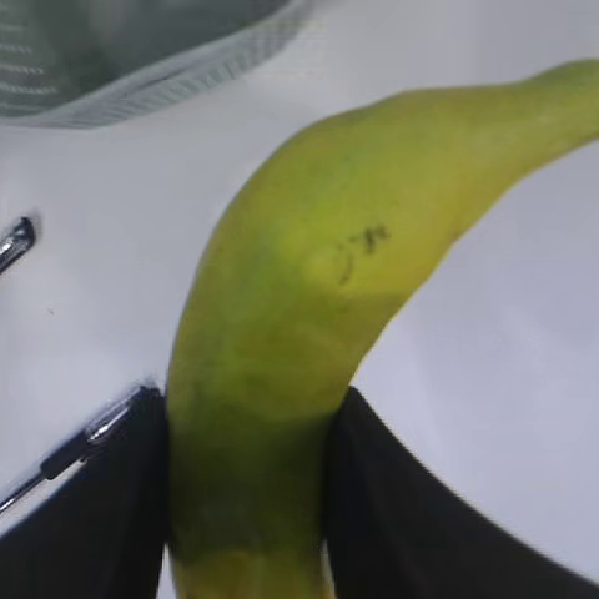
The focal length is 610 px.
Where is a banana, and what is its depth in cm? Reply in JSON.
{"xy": [351, 215], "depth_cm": 8.7}
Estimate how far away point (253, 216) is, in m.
0.091
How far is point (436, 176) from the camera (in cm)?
8.8
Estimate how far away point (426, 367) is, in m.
0.291
